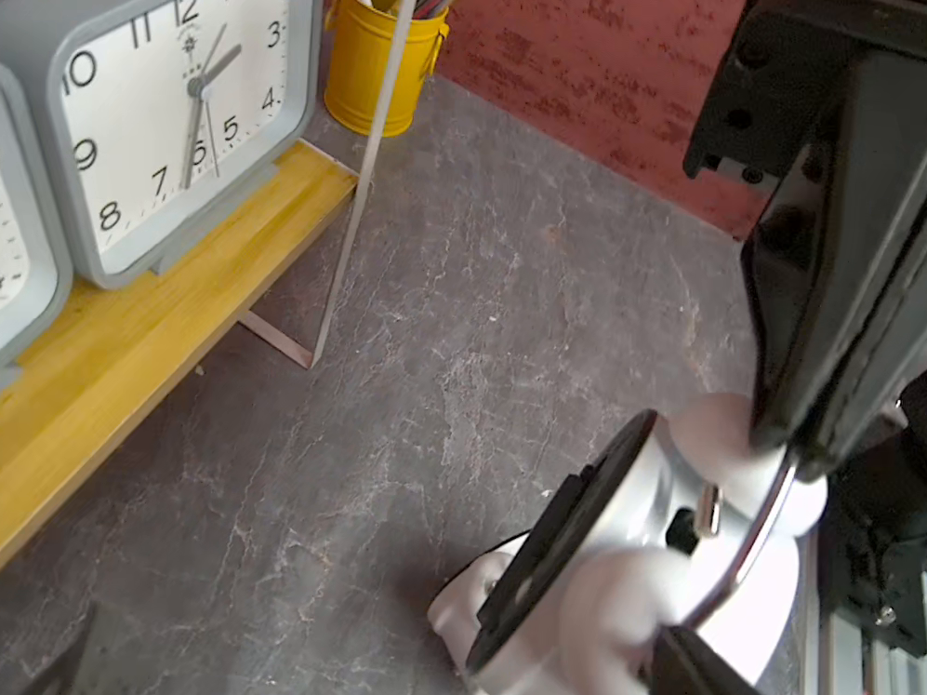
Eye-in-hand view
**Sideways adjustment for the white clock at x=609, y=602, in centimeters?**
4.5 cm right, more or less.

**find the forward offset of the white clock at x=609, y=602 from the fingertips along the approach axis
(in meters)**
Around 0.024 m forward.

